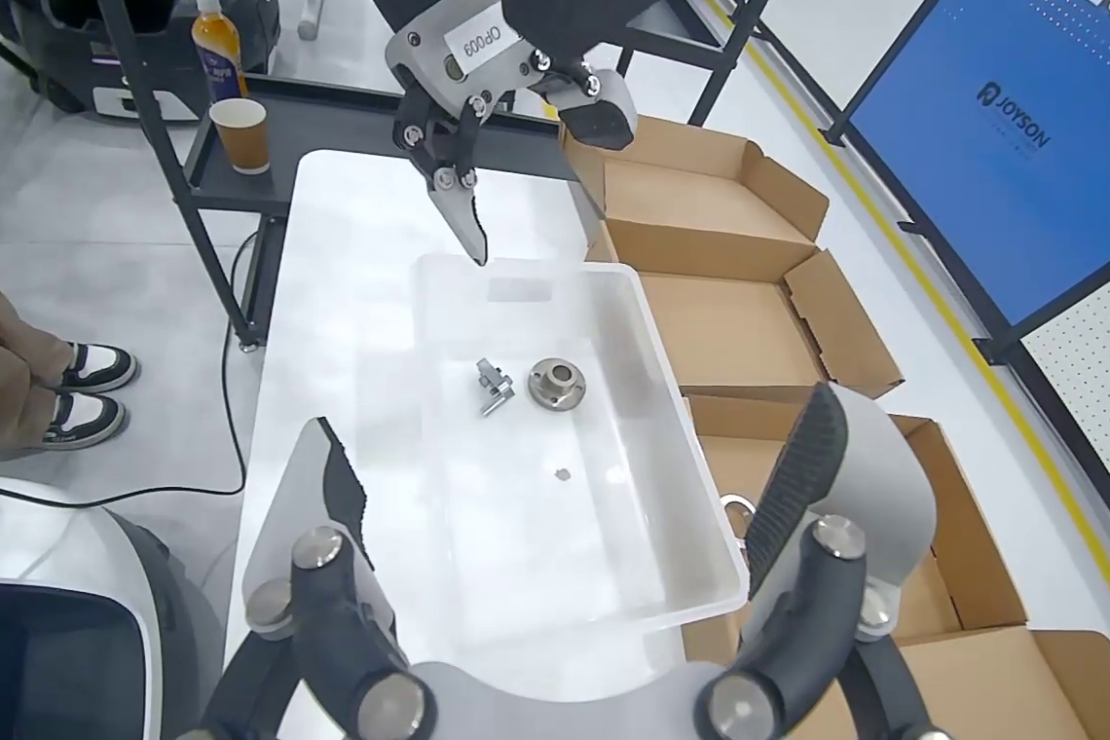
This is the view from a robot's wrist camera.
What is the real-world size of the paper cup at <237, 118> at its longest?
0.107 metres
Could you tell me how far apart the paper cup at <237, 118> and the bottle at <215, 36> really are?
0.128 metres
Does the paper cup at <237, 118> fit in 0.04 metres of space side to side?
nope
